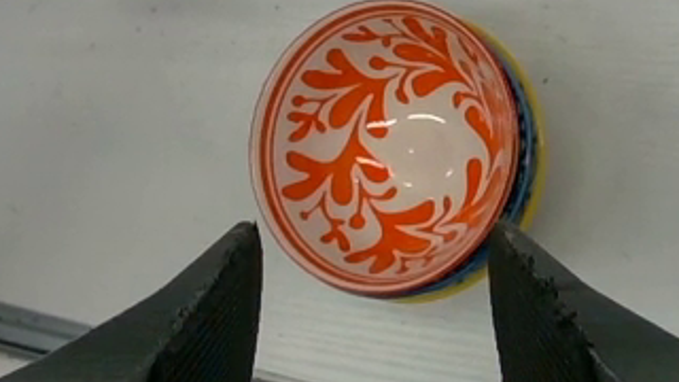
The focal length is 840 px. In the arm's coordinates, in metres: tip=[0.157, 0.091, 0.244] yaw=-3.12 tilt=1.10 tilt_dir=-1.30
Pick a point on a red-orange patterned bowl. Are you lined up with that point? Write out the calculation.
Red-orange patterned bowl: at (382, 141)
Spot straight below the gripper: (626, 241)
Offset right in the picture ≈ -0.095 m
Offset up in the picture ≈ 0.044 m
Picture right, in the arm's axes = (cos(yaw), sin(yaw)) = (cos(-3.12), sin(-3.12)) = (-1.000, -0.022)
Picture up, in the arm's axes = (-sin(yaw), cos(yaw)) = (0.022, -1.000)
Move = offset right × picture right + offset up × picture up = -0.095 × (-1.000, -0.022) + 0.044 × (0.022, -1.000) = (0.096, -0.042) m
New position = tip + move = (0.157, 0.091) + (0.096, -0.042) = (0.253, 0.049) m
Length of the move = √(0.096² + (-0.042)²) = 0.105 m
Lined up (within 0.02 m)? 0.105 ≥ 0.02, so no
